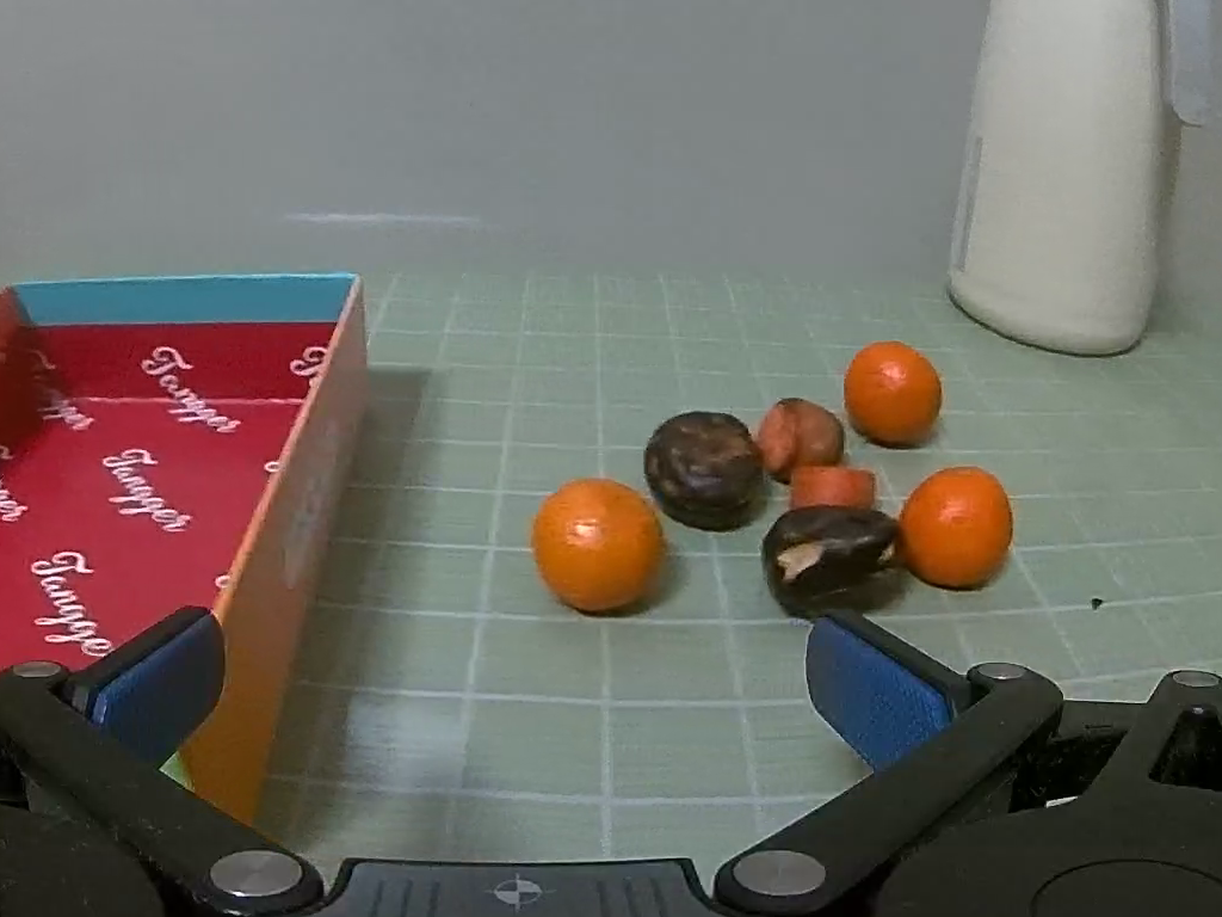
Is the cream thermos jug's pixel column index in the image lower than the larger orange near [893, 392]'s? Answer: no
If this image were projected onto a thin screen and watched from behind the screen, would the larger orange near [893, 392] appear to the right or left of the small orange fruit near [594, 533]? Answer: left
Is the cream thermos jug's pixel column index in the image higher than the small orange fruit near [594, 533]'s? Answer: yes
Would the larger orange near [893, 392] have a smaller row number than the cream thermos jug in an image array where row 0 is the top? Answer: no
